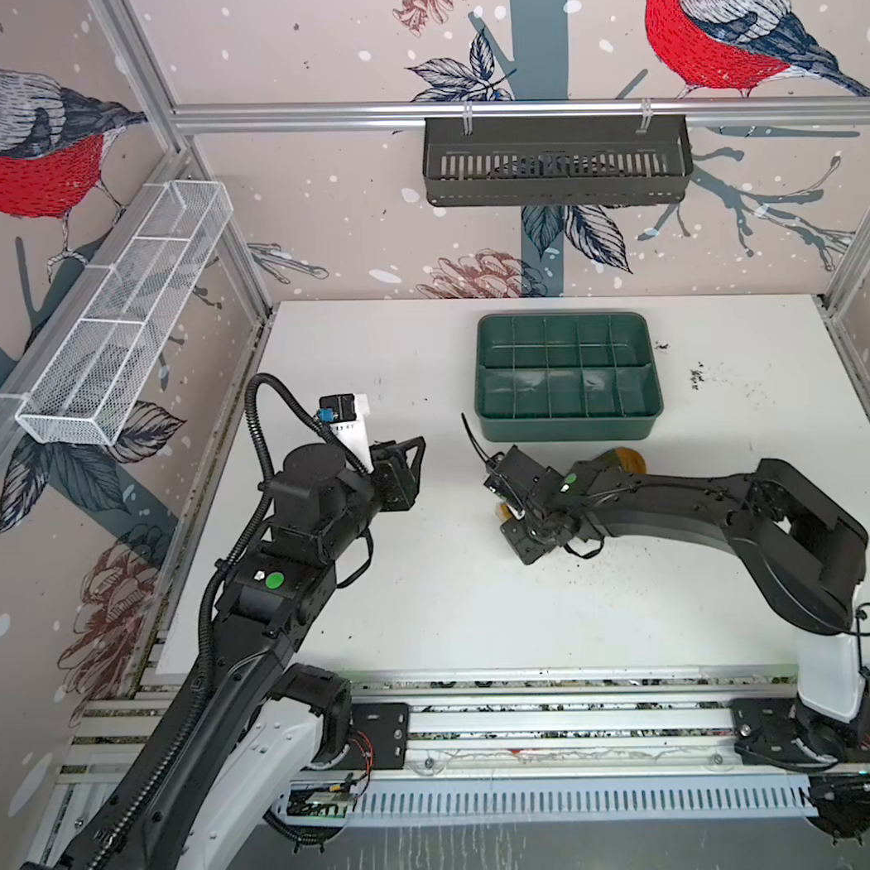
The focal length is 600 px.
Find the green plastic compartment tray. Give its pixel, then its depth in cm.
(542, 377), 108.8 cm
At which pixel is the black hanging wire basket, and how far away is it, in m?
(470, 161), 0.952 m
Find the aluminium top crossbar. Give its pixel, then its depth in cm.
(189, 116), 93.8 cm
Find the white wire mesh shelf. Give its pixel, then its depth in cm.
(117, 311), 78.7 cm
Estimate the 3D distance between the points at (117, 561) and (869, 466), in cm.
115.7
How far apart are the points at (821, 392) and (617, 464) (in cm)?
41.8
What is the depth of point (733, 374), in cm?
111.4
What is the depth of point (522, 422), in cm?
98.1
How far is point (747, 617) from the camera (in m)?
0.843
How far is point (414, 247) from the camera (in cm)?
117.7
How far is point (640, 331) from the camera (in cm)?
108.1
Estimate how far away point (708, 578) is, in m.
0.872
